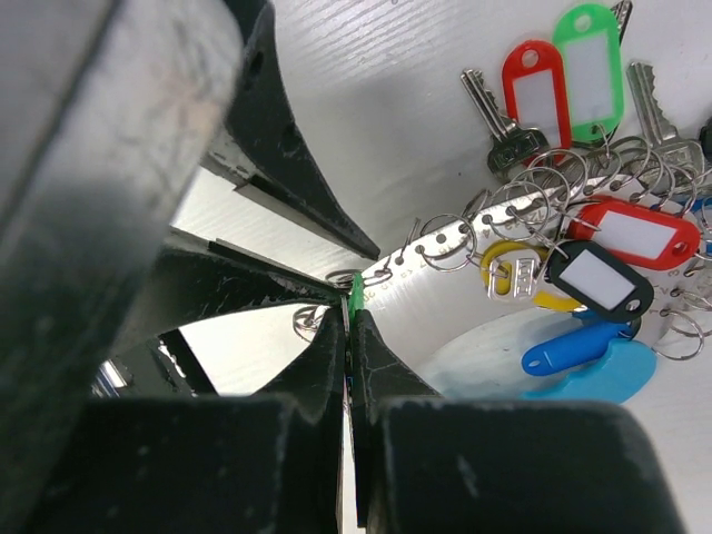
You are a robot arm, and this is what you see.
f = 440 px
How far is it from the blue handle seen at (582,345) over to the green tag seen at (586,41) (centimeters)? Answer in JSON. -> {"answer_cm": 12.5}
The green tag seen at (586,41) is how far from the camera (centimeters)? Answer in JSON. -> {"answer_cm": 16.0}
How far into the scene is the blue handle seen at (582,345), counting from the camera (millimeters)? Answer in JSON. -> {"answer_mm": 193}
